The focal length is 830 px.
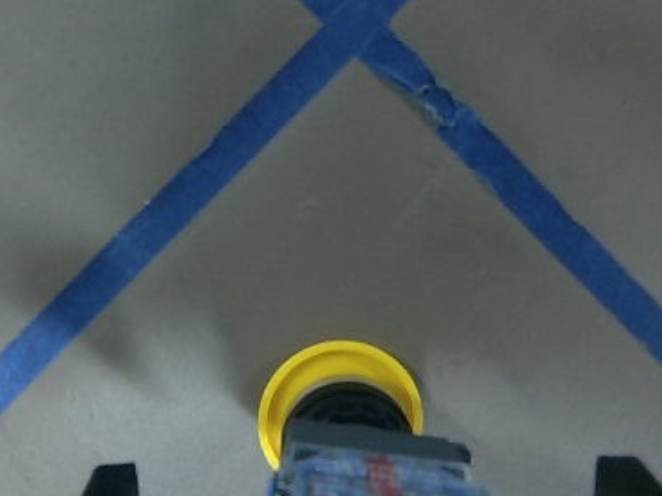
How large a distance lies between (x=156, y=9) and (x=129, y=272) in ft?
0.199

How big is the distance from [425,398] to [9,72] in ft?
0.407

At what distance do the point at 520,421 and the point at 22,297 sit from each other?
0.123m

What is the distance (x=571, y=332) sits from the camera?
205 mm

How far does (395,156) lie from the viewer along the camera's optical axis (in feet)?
0.633

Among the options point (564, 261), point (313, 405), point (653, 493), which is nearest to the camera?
point (653, 493)

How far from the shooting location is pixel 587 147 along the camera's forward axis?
0.645 feet

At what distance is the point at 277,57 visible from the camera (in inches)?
7.32

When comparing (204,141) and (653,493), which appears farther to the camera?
(204,141)

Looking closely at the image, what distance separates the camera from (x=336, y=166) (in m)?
0.192

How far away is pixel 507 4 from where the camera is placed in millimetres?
188

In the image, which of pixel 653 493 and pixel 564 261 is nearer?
pixel 653 493

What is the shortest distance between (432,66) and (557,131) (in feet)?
0.109

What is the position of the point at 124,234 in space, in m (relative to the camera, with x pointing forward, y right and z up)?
(0.191, -0.048, 0.003)

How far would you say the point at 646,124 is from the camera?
19.7 centimetres

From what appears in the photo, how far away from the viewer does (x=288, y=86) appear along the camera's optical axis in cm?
18.8

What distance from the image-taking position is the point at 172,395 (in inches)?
7.84

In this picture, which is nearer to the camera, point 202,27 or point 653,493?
point 653,493

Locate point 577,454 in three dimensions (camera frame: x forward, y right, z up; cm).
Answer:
(21.1, 6.1, -5.1)

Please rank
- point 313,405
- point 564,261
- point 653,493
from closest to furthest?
point 653,493
point 313,405
point 564,261

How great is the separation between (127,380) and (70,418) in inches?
0.64

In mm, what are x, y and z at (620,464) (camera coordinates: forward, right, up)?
(146, 49, -37)

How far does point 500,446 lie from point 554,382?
21mm
